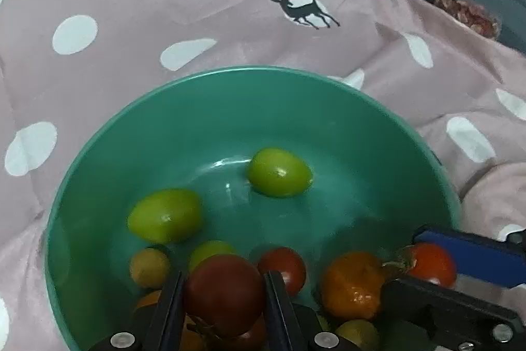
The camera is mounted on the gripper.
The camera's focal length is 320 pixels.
**Question:** For a two-finger grasp, how wide is the dark red tomato at (223,293)?
**Answer:** I'd estimate 2.8 centimetres.

**Question:** How far is the small red tomato at (284,260) away from the dark red tomato at (223,293)?
**Answer:** About 8.3 centimetres.

**Question:** What is the depth value of the green bowl at (195,132)?
**Answer:** About 21.7 centimetres.

**Question:** between the small red tomato at (284,260) and the dark red tomato at (223,293) which is further from camera
**Answer:** Probably the small red tomato.

